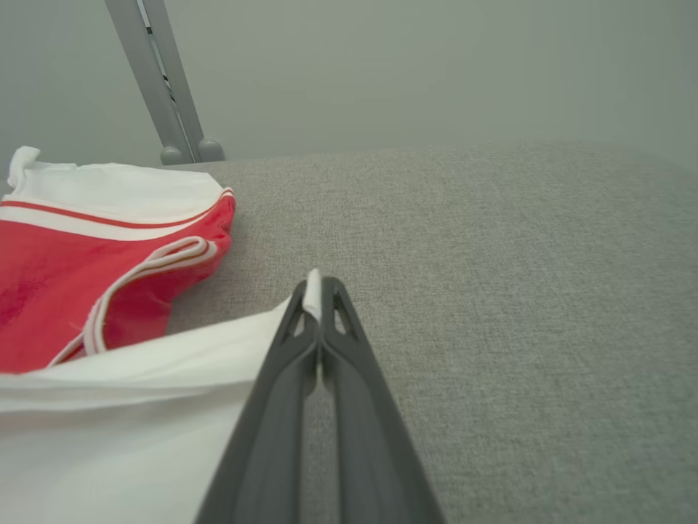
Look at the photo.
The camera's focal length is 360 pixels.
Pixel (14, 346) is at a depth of 5.5 inches.
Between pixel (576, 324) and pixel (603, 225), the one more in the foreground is pixel (576, 324).
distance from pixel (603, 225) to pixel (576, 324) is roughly 3.3 inches
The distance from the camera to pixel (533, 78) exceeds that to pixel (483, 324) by 15.4 inches.
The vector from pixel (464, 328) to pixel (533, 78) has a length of 21.3 inches.
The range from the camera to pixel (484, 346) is 6.2 inches.
